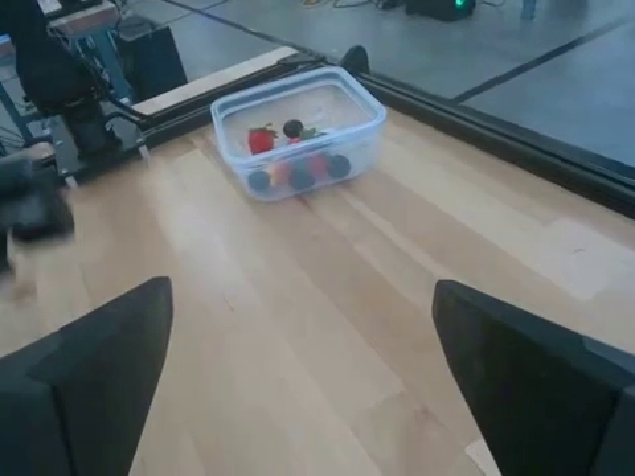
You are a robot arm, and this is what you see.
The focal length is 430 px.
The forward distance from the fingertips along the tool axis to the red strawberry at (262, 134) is 0.438 meters.
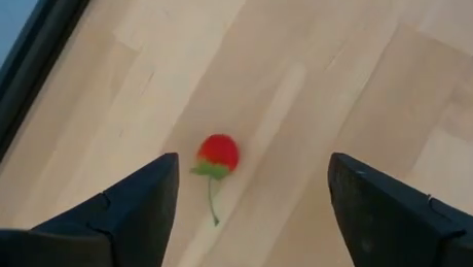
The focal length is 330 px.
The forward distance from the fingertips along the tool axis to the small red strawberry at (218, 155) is 0.085 meters.
